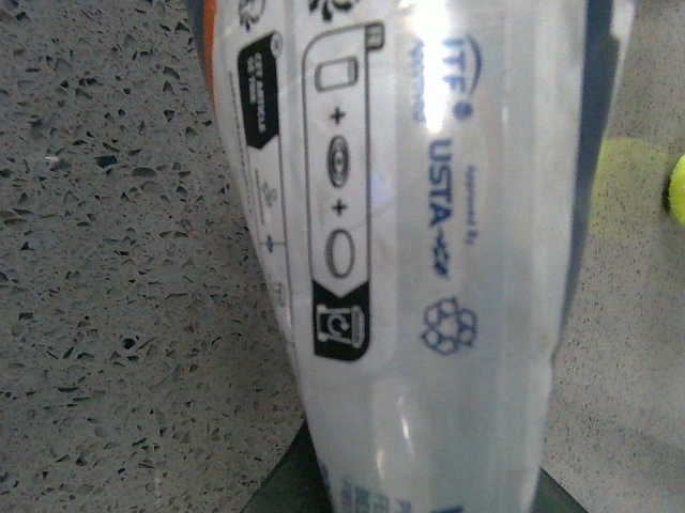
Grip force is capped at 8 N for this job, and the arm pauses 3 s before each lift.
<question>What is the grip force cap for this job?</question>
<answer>8 N</answer>
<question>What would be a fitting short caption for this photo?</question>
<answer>Close-up of a labelled container</answer>
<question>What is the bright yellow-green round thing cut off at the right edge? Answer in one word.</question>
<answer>Ball</answer>
<question>Of the tennis can at <428, 247> and the point at <221, 258>, which is a longer way from the camera?</question>
<answer>the point at <221, 258></answer>
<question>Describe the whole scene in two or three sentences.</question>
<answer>A shiny, pale tennis ball can with printed recycling icons and blue lettering fills the middle of the view. It is over a grey speckled surface, with part of a yellow-green ball at the right edge. Something dark shows at the bottom, near the lower end of the can.</answer>
<question>Which object has the greater depth, the point at <640, 46> or the point at <50, 214>?</question>
<answer>the point at <640, 46></answer>
